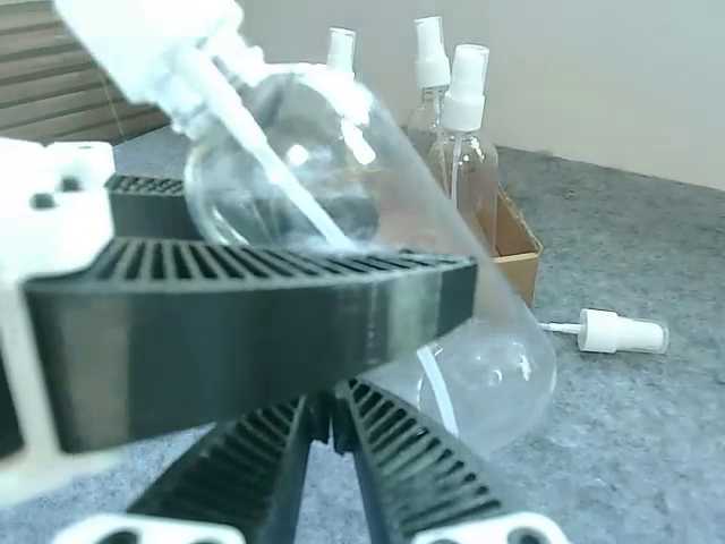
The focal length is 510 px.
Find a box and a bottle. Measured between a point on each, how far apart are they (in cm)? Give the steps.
Box: at (517, 244), depth ≈ 30.7 cm
Bottle: at (465, 158), depth ≈ 28.5 cm
Difference across the image ≈ 5.9 cm
Depth difference = 30.7 - 28.5 = 2.2 cm
Distance = √(difference across the image² + depth difference²) = √(5.9² + 2.2²) = 6.3 cm
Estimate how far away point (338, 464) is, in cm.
23.4
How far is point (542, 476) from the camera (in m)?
0.219
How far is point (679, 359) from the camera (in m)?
0.264
